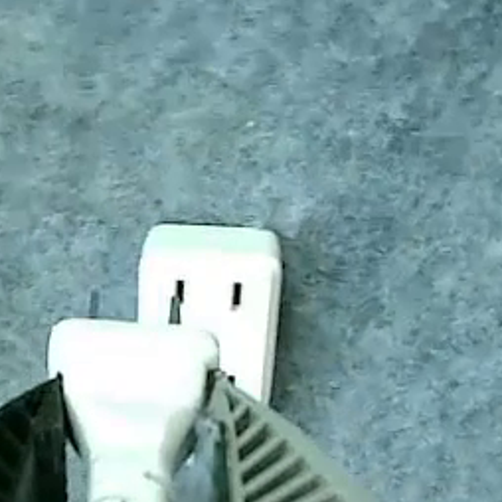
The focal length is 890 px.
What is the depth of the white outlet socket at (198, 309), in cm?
18.7
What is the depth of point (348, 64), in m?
0.18
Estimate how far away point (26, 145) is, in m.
0.20
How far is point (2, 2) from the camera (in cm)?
18.5
